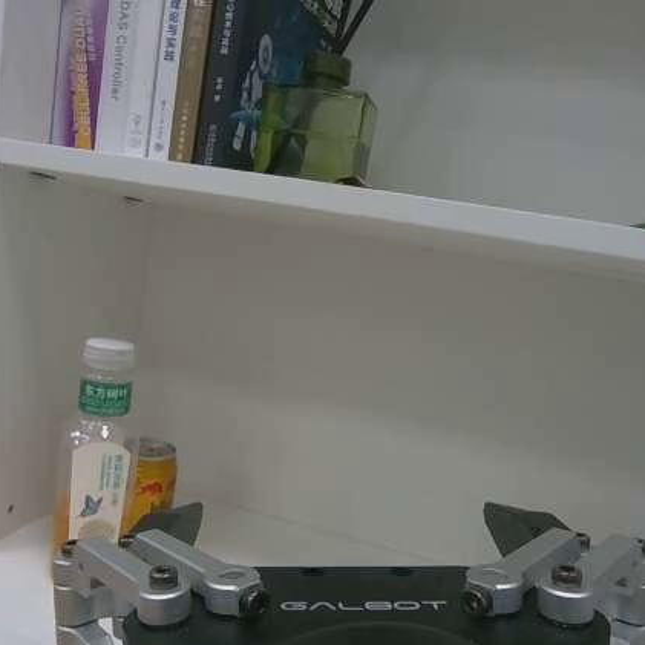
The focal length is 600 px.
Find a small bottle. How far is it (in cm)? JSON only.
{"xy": [316, 123], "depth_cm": 50.4}
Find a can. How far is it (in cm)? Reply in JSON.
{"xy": [152, 497], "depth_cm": 57.0}
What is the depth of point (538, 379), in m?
0.604
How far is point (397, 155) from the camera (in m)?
0.612
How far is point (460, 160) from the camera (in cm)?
59.8
